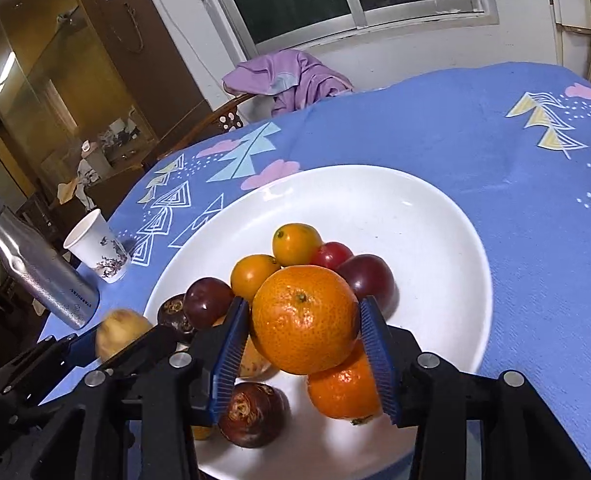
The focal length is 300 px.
> Now find how far the yellow apple at (121, 329) is from the large mandarin at (303, 320). Use millimetres. A rough figure will do.
126
> is the white plate at (400, 227) behind the yellow apple at (121, 329) depth-wise
True or false?
true
> Tell me how far into the scene the large mandarin at (303, 320) sits, measured from the camera. Use millimetres. A rough figure will do.
108
> what depth is the surface at (493, 49) at
Use millimetres. A rough figure will do.
825
> If I'm looking through this camera, how far away is the surface at (51, 174)? Use millimetres. A rough figure will do.
1387
> How far are the surface at (483, 210) and the white plate at (400, 227) from each other? Use millimetres. A rough figure will do.
75
> Find the depth of the surface at (537, 143). Use millimetres. A rough figure will do.
219
> Tell me which of the surface at (164, 40) and the surface at (294, 226) sits nearer to the lens.
surface at (294, 226)
